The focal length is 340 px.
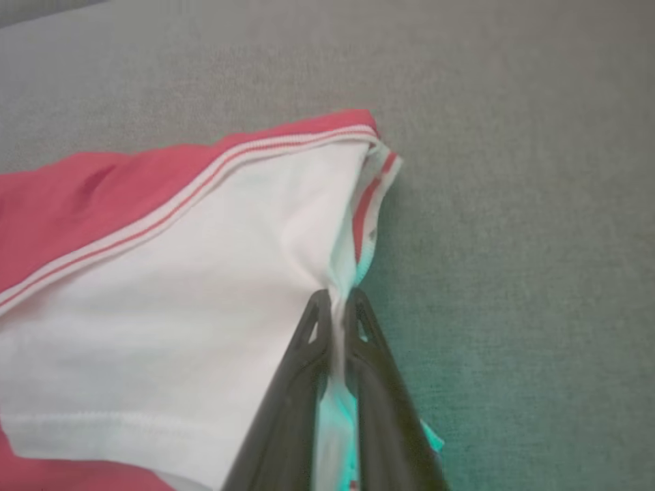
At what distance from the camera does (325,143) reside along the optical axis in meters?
0.135

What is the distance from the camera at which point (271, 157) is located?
14.1cm

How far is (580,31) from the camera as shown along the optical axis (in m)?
0.218

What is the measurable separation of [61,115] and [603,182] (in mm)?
319

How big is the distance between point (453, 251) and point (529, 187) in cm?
5.4

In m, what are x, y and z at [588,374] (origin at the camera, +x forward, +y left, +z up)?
(0.129, -0.107, -0.053)

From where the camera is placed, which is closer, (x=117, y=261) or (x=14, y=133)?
(x=117, y=261)

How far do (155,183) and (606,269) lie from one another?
0.216 meters

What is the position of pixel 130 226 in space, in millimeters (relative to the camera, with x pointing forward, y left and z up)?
(149, 87, 8)

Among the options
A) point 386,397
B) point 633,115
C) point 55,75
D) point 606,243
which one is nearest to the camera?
point 386,397

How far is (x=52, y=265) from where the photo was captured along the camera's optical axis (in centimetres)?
14.3

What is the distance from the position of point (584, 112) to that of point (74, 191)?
274 millimetres

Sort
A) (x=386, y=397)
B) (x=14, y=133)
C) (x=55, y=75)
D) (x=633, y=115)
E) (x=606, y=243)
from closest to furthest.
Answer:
1. (x=386, y=397)
2. (x=606, y=243)
3. (x=633, y=115)
4. (x=14, y=133)
5. (x=55, y=75)

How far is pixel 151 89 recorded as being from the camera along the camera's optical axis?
0.221 m

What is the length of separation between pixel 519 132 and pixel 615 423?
0.473 ft

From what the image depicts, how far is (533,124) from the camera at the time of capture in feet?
0.600

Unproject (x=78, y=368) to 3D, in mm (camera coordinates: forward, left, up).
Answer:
(129, 99, -49)

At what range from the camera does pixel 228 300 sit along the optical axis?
0.423ft

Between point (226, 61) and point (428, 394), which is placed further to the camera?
point (226, 61)

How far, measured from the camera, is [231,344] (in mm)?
126

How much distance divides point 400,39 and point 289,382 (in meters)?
0.230

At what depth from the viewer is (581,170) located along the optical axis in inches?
6.63

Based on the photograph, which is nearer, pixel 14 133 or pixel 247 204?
pixel 247 204
